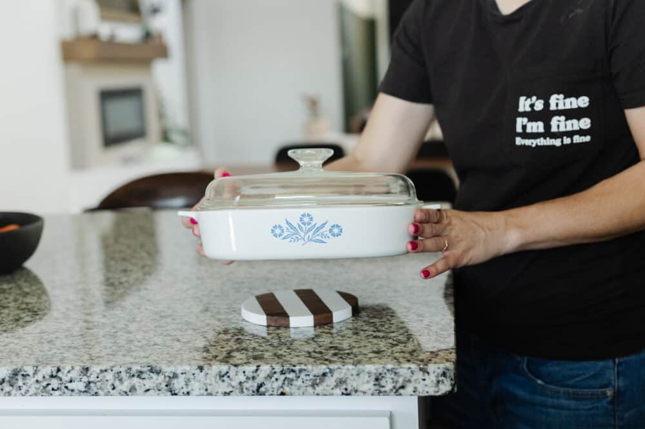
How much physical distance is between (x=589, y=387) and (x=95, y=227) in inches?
38.1

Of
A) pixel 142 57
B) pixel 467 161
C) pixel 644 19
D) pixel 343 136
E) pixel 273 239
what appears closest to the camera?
pixel 273 239

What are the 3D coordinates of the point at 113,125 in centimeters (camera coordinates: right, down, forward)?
(-149, -63, 556)

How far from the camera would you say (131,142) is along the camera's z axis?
232 inches

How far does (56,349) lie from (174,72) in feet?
22.1

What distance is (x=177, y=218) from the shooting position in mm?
1582

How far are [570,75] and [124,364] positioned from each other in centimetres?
64

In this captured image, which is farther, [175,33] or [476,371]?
[175,33]

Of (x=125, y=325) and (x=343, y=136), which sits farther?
(x=343, y=136)

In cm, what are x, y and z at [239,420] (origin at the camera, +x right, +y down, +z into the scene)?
(-8, 20, 75)

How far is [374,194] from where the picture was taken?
808 mm

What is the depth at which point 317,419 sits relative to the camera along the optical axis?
747 mm

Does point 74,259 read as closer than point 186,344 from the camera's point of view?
No

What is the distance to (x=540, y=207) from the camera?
919 mm

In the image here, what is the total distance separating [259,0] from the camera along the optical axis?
7945mm

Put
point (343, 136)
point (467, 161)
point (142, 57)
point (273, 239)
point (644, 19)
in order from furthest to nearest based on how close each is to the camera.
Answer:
point (343, 136)
point (142, 57)
point (467, 161)
point (644, 19)
point (273, 239)

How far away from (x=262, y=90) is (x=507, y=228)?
7399mm

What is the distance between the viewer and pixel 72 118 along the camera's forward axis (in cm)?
494

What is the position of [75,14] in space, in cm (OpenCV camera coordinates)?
(-157, -127, 496)

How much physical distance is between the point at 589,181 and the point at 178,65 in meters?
6.69

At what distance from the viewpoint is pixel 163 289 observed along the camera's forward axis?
105cm

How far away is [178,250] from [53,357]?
524 millimetres

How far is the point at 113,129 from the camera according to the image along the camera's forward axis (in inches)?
219
